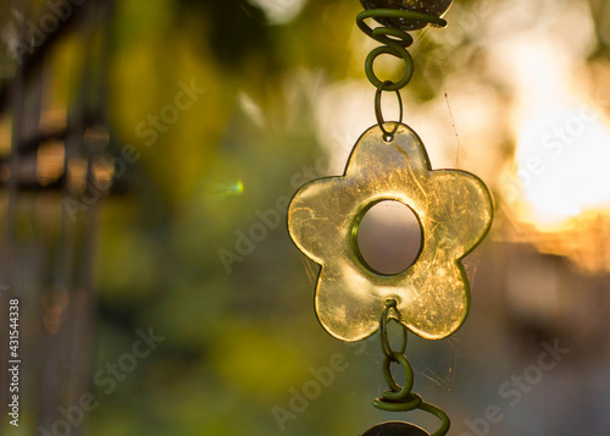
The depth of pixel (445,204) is 188 mm.
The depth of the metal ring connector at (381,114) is 190 mm.
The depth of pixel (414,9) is 187 mm.
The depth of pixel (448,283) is 188 mm.
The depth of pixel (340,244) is 196 mm.
